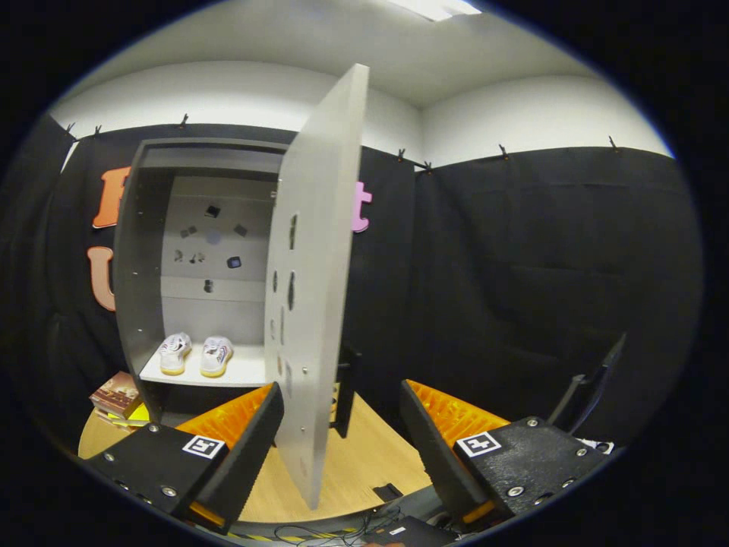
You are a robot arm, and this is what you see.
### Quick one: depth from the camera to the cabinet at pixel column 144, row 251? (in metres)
0.430 m

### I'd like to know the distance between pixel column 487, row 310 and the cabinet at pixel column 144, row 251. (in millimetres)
1182 mm

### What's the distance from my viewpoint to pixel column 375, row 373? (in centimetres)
111.6 cm

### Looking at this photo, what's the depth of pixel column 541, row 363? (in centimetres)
69.2 cm

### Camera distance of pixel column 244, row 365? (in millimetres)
543 mm

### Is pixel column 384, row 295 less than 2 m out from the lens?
Yes

